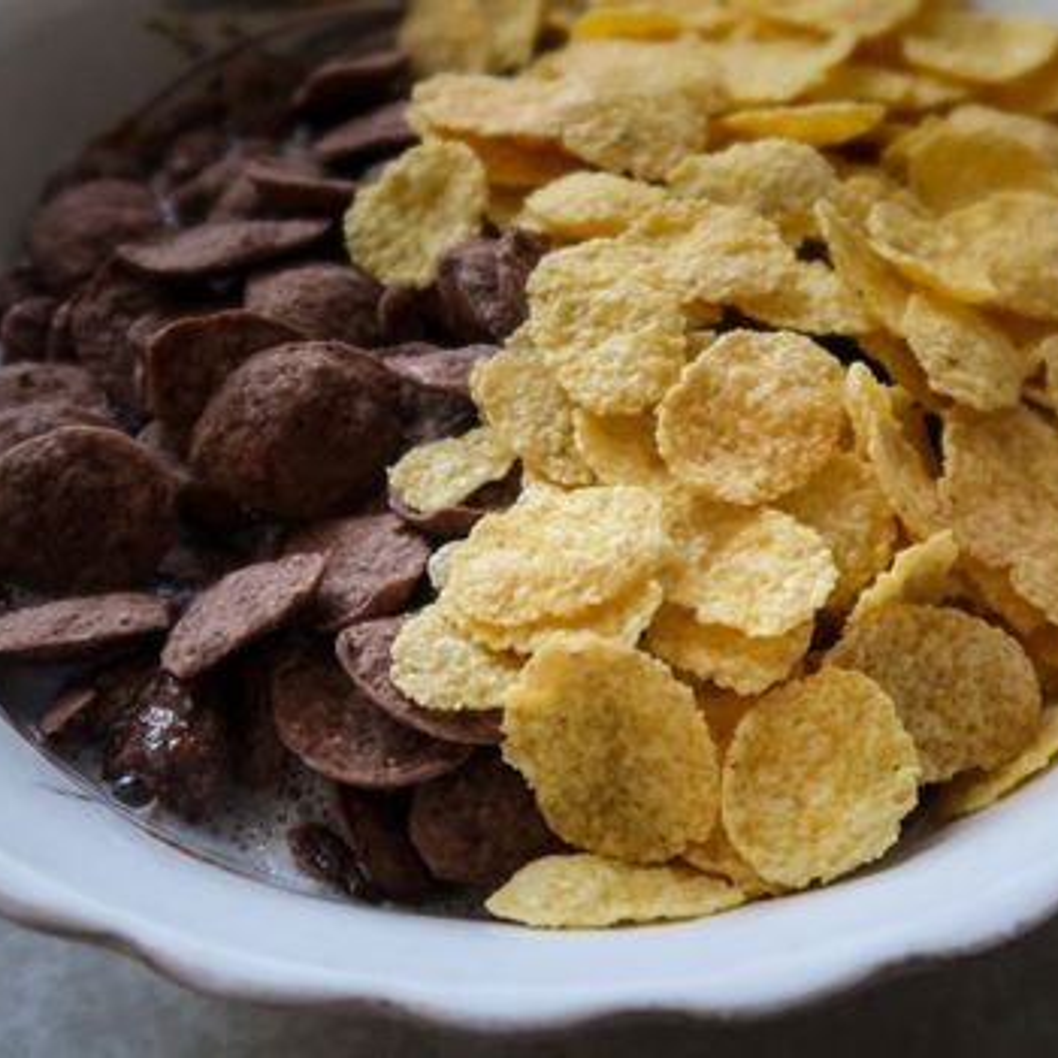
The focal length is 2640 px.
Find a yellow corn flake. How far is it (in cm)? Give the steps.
Location: (606, 893)
Edges: (485, 902), (742, 893)
Size in pixels = √((742 - 485)² + (902 - 893)²) = 257 px
Actual size ≈ 2.4 cm
Depth = focal length × actual size / size in pixels = 2640 × 2.4 / 257 = 24.7 cm
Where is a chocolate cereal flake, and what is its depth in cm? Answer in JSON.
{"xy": [68, 630], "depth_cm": 27.2}
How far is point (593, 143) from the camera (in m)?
0.303
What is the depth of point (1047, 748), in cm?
26.0
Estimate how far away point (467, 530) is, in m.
0.272
